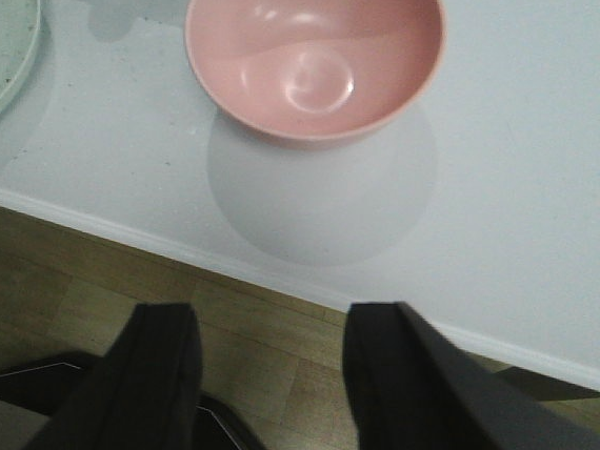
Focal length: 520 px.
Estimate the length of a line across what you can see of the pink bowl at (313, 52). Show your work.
Actual size ~ 12.6 cm
Edges: (188, 54), (439, 54)
Apparent size = 439 - 188 = 251 px
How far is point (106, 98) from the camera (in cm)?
32.6
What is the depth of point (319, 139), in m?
0.247
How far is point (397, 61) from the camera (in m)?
0.299
